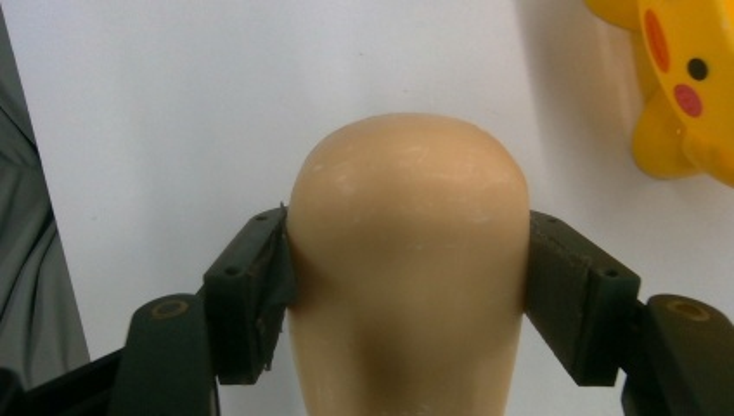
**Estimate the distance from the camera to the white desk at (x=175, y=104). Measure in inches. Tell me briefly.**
It's 5.7 inches away.

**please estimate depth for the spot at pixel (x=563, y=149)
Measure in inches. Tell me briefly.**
That's 5.6 inches.

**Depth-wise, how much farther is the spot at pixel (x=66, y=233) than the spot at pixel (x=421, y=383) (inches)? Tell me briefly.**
That's about 2.7 inches.

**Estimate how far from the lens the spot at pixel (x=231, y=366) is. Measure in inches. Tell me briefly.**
I'd say 2.7 inches.

